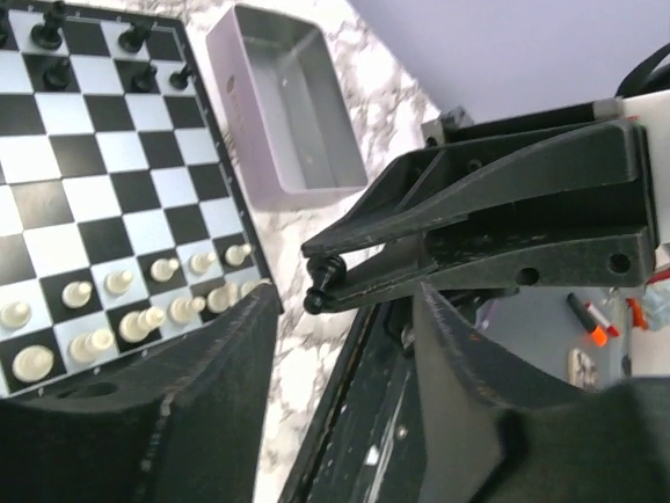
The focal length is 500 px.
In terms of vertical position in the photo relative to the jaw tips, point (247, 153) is further up.
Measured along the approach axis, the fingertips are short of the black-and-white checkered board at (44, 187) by 16 centimetres.
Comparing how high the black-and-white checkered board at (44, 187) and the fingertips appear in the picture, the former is higher.
